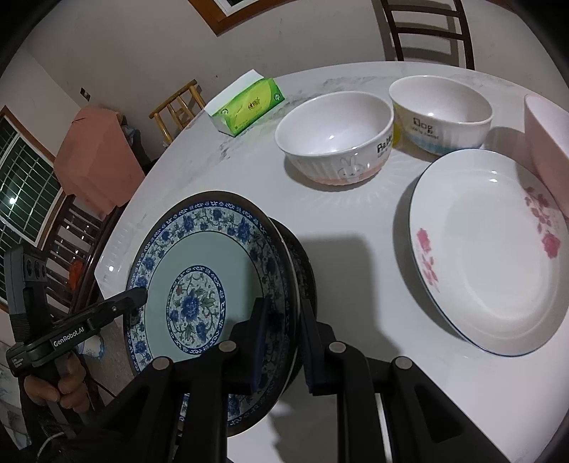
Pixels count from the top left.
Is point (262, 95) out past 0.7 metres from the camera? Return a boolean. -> False
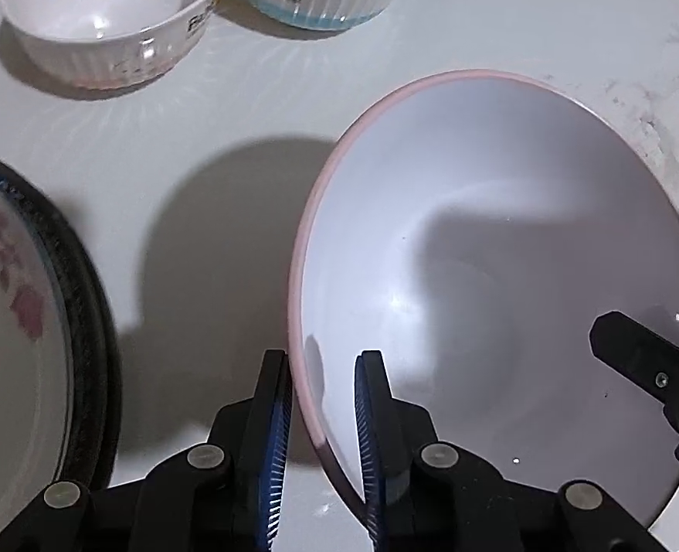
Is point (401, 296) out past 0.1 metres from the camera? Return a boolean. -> True
